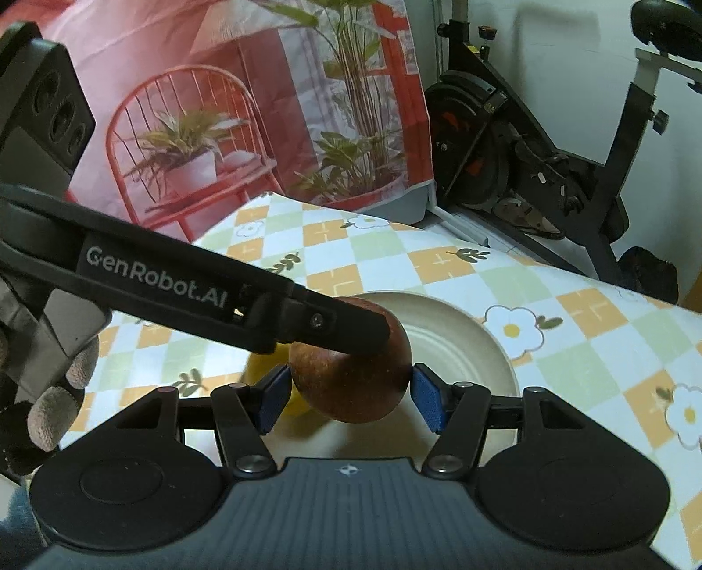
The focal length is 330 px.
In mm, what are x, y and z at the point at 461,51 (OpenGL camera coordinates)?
(329, 701, -730)

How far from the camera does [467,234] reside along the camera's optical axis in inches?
41.37

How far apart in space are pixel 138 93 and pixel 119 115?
7.0 centimetres

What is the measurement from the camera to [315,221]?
16.82 inches

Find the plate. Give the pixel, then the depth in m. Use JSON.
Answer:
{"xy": [461, 333], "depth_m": 0.224}

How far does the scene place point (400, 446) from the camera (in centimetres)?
18.9

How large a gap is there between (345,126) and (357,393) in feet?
2.837

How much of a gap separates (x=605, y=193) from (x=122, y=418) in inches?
34.83

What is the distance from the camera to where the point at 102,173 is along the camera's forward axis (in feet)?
1.971

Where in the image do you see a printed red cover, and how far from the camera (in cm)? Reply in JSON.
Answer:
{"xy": [246, 110], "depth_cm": 69.9}

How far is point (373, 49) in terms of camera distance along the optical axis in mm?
723

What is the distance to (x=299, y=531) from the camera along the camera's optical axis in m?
0.040

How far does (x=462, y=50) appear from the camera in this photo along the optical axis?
2.376 feet

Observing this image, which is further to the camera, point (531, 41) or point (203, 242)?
point (531, 41)

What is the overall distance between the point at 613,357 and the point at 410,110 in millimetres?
902

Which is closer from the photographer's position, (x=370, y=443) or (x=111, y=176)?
(x=370, y=443)

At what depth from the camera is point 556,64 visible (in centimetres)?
69.4

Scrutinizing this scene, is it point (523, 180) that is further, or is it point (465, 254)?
point (523, 180)

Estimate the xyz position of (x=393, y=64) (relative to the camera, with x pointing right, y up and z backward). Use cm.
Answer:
(12.6, 64.2, -76.8)
